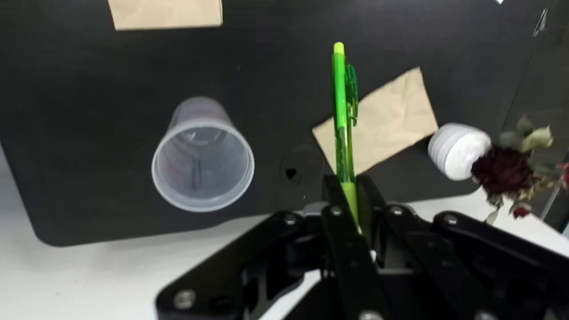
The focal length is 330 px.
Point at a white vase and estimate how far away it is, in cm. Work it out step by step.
Location: (460, 149)
Edge pixels: (441, 172), (471, 126)
Size in pixels = √((471 - 441)² + (172 - 126)²) = 55 px
True size ≈ 7.9 cm
Depth = focal length × true size / size in pixels = 330 × 7.9 / 55 = 47.4 cm
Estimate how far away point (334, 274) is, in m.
0.09
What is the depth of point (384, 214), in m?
0.12
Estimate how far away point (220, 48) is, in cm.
36.1
